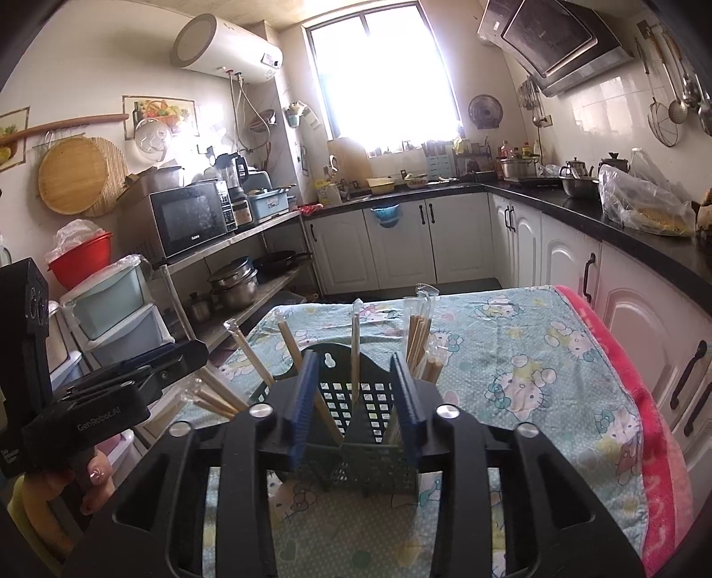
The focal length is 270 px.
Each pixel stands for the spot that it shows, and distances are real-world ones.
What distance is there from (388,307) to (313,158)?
198.8 centimetres

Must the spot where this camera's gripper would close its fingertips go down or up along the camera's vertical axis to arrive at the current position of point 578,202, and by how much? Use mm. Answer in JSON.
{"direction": "up", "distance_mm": 301}

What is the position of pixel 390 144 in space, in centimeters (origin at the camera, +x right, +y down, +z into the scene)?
(31.4, -125.4, 205.5)

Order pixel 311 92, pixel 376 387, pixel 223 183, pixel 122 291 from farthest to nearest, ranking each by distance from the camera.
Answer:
pixel 311 92, pixel 223 183, pixel 122 291, pixel 376 387

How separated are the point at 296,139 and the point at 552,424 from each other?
239.0 centimetres

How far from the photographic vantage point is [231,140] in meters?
1.62

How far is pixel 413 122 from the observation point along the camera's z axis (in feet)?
6.37

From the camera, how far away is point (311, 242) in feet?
6.27

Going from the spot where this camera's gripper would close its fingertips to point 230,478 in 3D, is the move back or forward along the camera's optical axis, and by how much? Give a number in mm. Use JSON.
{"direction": "back", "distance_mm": 78}

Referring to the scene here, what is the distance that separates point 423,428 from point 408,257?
177.5cm

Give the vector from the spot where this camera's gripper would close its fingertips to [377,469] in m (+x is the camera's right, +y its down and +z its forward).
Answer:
(0.021, 0.125, 0.081)

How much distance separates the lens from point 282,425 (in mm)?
75

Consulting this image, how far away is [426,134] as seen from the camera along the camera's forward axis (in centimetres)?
194.7

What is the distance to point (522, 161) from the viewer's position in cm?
121.4

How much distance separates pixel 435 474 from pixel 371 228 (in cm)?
164.3

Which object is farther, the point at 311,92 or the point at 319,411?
the point at 311,92

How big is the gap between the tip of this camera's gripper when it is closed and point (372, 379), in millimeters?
135

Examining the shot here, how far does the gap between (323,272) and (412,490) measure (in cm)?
183.0

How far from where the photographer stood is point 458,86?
1629mm

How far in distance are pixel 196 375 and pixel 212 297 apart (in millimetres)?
1233

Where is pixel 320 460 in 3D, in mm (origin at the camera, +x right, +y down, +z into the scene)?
(-33, 163, 228)

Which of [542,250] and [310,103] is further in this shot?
[310,103]

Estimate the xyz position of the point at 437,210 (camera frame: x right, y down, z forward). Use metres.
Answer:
(0.526, -0.518, 1.607)

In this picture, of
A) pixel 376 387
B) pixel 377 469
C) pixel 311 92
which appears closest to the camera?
pixel 377 469

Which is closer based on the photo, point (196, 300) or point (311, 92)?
point (196, 300)

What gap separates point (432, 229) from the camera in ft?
5.46

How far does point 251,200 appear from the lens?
1394mm
